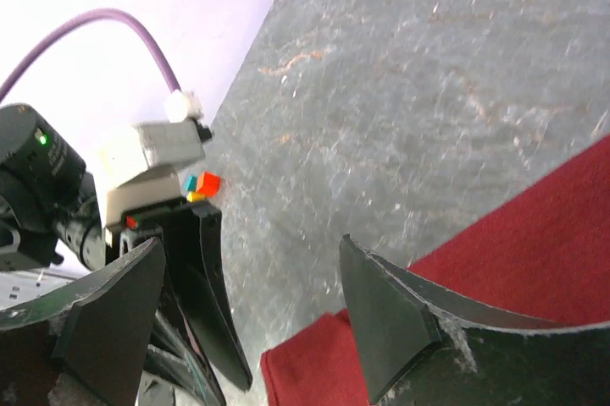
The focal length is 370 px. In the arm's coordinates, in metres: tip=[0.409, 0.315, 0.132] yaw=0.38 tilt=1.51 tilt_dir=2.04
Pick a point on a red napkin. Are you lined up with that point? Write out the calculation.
Red napkin: at (529, 261)
Spot straight below the gripper: (431, 300)
Error right in the picture ≈ 0.058 m
Error up in the picture ≈ -0.001 m
Picture right, in the arm's axes = (cos(yaw), sin(yaw)) = (cos(0.38), sin(0.38)) = (0.929, 0.371)
Picture up, in the arm's axes = (-sin(yaw), cos(yaw)) = (-0.371, 0.929)
Move = error right · picture right + error up · picture up = 0.058 · (0.929, 0.371) + (-0.001) · (-0.371, 0.929) = (0.054, 0.021) m
Goal = tip + move = (0.409, 0.315) + (0.054, 0.021) = (0.463, 0.336) m
Distance to move = √(0.054² + 0.021²) = 0.058 m
Lined up (within 0.02 m)? 0.058 ≥ 0.02, so no
